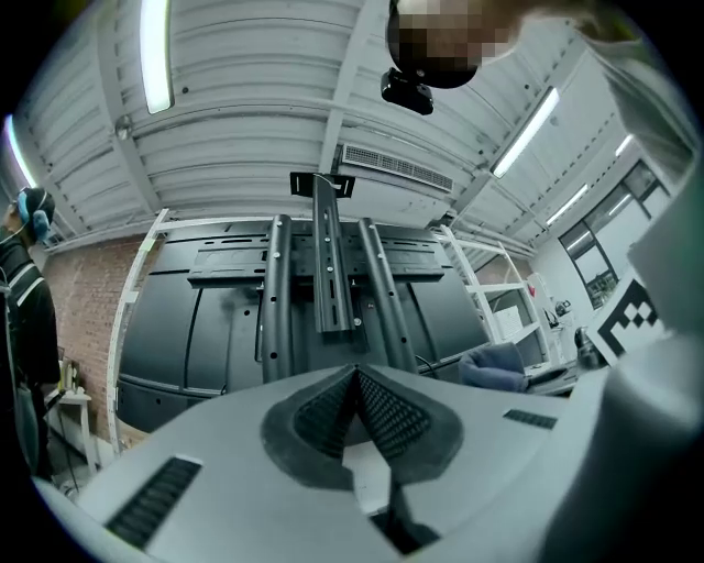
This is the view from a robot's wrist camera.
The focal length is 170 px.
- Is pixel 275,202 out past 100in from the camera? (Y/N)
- N.
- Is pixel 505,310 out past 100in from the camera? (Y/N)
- N.
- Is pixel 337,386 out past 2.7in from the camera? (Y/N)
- Y.
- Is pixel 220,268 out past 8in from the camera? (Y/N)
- Y.
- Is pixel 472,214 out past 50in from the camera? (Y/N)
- Y.
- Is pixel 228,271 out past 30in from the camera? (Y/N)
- N.
